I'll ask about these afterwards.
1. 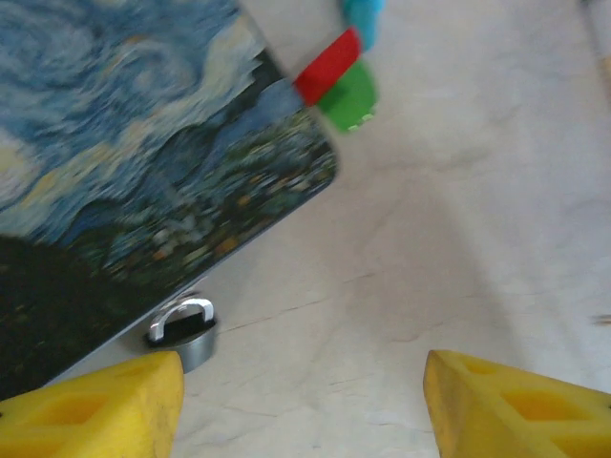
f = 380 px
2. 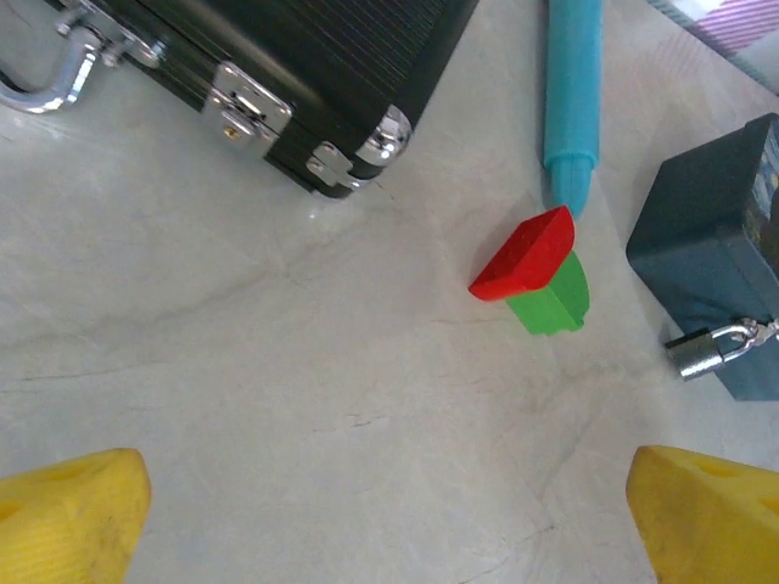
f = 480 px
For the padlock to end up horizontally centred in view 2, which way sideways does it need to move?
Left

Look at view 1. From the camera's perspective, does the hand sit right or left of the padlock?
Right

